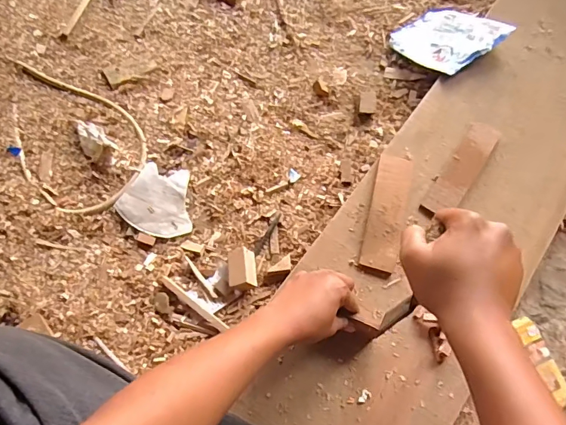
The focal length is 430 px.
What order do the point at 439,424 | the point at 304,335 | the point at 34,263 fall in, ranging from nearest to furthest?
the point at 304,335
the point at 439,424
the point at 34,263

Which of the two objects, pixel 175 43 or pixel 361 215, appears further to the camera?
pixel 175 43

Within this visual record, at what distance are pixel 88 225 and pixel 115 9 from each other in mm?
437

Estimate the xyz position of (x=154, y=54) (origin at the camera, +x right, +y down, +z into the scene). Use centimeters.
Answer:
(-23.6, -28.8, 78.9)

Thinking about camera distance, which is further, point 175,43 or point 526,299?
point 175,43

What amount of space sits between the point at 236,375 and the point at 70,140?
1.726ft

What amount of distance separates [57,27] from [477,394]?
867mm

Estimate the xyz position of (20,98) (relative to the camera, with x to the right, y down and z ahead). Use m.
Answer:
(-0.450, -0.194, 0.723)

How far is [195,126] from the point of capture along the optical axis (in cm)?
73.1

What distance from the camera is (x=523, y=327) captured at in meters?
0.63

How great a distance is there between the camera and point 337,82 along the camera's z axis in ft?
2.69

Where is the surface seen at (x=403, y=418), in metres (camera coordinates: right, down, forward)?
(0.153, 0.264, 0.551)

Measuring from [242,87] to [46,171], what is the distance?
363 mm

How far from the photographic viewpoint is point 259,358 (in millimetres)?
412

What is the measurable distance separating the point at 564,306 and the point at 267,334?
1.641 feet

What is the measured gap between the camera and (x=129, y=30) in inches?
31.77

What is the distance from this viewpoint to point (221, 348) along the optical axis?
0.39 meters

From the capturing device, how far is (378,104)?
31.84 inches

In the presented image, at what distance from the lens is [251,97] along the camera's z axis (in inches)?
30.75

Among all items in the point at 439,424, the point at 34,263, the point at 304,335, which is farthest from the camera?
the point at 34,263

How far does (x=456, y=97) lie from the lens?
752 mm

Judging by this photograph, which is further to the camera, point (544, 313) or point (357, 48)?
point (357, 48)

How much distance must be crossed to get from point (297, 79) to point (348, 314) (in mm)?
465
